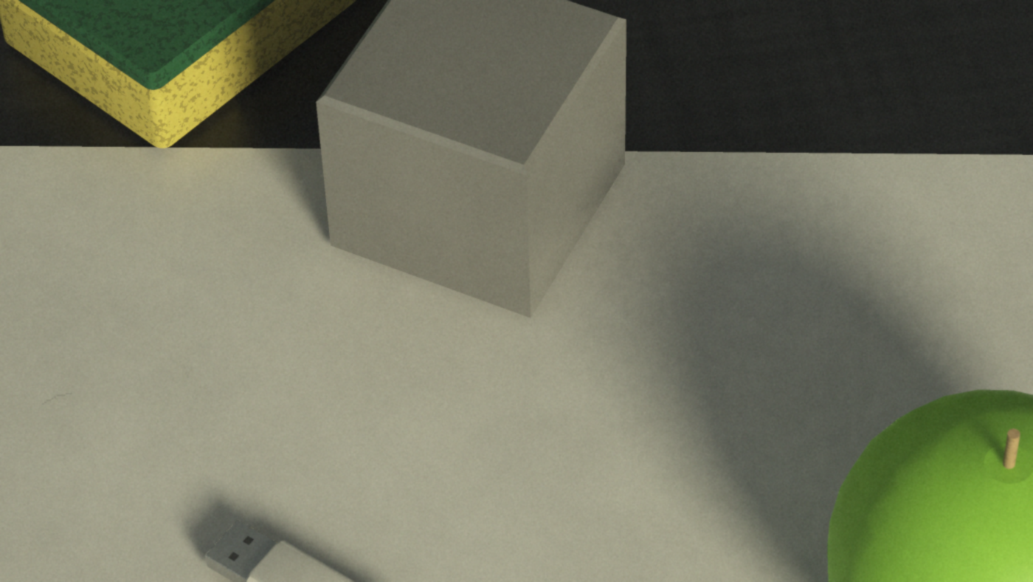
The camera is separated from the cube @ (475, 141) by 72 cm.
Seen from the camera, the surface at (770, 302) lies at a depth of 76 cm.
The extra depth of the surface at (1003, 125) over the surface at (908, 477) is 14 cm.
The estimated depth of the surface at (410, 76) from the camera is 74 cm.
